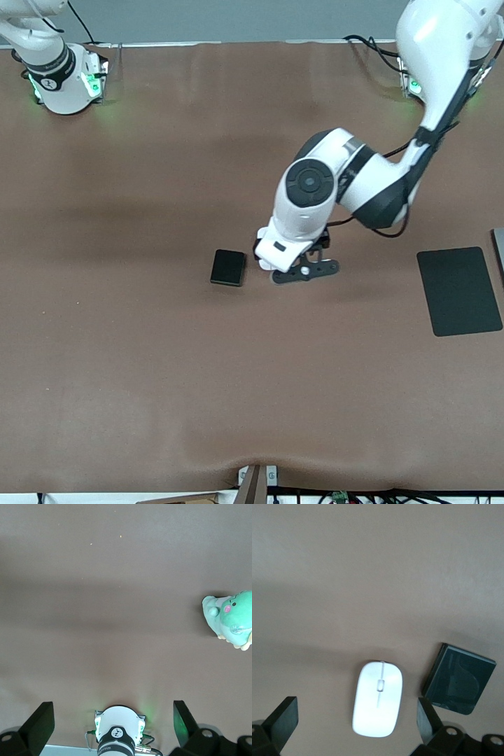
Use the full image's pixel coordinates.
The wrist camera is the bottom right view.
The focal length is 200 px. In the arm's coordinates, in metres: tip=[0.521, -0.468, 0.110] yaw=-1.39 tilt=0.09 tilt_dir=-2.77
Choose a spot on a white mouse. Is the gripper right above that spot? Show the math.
White mouse: pixel (378, 699)
Spot straight below the gripper: (360, 669)
Error right in the picture ≈ 0.021 m
Error up in the picture ≈ -0.038 m
Picture right, in the arm's axes = (cos(yaw), sin(yaw)) = (cos(-1.39), sin(-1.39)) = (0.180, -0.984)
Picture up, in the arm's axes = (-sin(yaw), cos(yaw)) = (0.984, 0.180)
Move = error right × picture right + error up × picture up = 0.021 × (0.180, -0.984) + (-0.038) × (0.984, 0.180) = (-0.034, -0.028) m
New position = tip + move = (0.521, -0.468) + (-0.034, -0.028) = (0.487, -0.496) m
Length of the move = √((-0.034)² + (-0.028)²) = 0.044 m
Lined up (within 0.02 m)? 0.044 ≥ 0.02, so no
